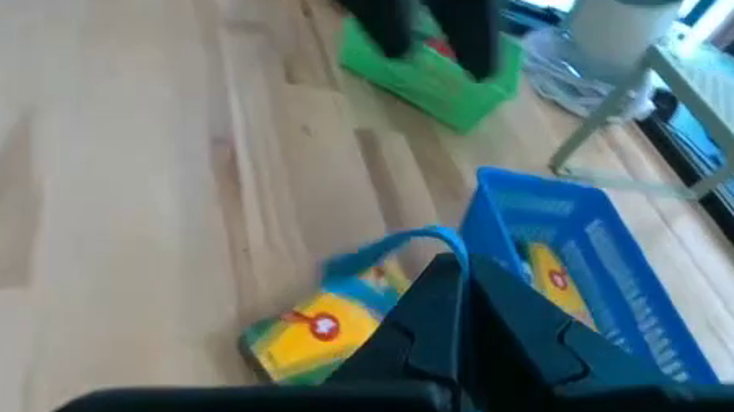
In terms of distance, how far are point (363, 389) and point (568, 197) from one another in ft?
1.144

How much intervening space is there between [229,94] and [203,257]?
0.444 feet

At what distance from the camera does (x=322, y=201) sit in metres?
0.332

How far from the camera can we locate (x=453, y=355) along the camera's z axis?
0.065 meters

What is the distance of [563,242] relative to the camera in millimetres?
373

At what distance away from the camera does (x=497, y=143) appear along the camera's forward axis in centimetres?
46.1

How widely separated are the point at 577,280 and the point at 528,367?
32.3 cm

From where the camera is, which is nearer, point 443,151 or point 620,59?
point 443,151

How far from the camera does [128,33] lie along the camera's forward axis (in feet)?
1.197

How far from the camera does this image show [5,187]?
0.260 metres

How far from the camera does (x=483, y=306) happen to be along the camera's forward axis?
3.32 inches

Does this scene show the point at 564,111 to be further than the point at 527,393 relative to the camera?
Yes

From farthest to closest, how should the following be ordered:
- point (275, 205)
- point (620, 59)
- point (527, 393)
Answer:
point (620, 59) → point (275, 205) → point (527, 393)

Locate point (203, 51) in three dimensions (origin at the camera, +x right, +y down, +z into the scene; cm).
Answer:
(-11.5, -11.0, 38.4)

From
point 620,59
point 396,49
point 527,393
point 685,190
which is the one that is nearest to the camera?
point 527,393

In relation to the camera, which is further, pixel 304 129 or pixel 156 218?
pixel 304 129

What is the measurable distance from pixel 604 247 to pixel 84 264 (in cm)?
30.3

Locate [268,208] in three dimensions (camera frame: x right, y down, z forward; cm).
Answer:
(-5.5, 0.1, 31.2)

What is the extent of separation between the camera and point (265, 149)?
34.3 centimetres

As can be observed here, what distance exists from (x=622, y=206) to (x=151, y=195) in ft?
1.303

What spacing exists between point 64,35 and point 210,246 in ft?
0.577

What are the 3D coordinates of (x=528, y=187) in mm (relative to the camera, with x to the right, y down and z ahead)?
(106, -12, 338)

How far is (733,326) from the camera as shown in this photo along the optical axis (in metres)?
0.419
